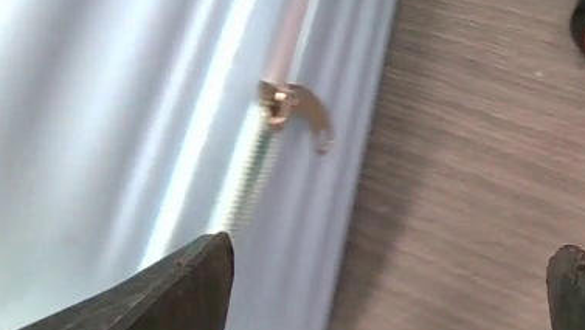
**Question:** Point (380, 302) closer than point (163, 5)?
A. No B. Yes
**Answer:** A

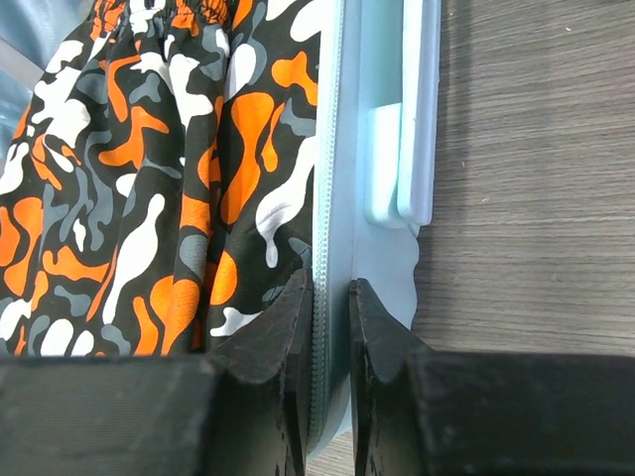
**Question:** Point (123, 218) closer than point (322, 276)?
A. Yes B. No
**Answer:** B

